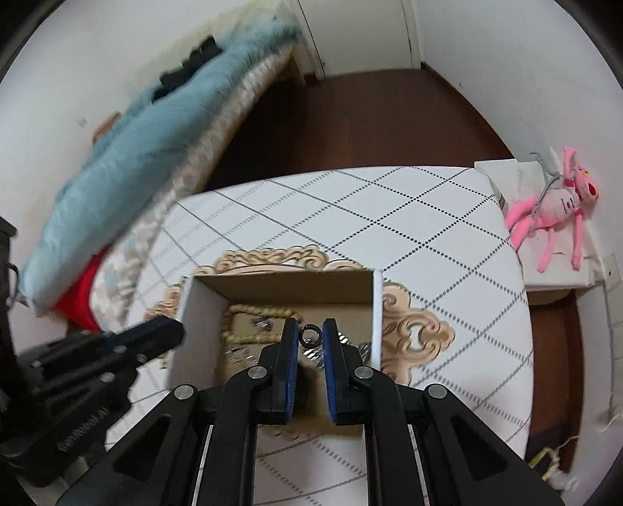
What distance separates the spot at <214, 318> from the spot at <157, 153>, in millimeters?
About 415 mm
depth from camera for the spot at <214, 318>
I need it in millimeters.
About 245 mm
Which of the two, the spot at <157, 153> or the spot at <195, 249>, is further from the camera?
The spot at <157, 153>
Work out how far the spot at <110, 309> is from the spot at <339, 63>. I need it in millimeters.
About 2203 mm
Depth to the spot at <339, 63>, please. I need it in millimeters.
About 1476 mm
Need depth of the spot at <497, 372> from the camera. I need it in millimeters.
About 157 mm
What's the distance from my viewpoint to the spot at <110, 309>, in millimeters?
About 334 mm
Give me the range from the camera to the spot at <342, 181>. I need it in millimeters.
About 316 mm
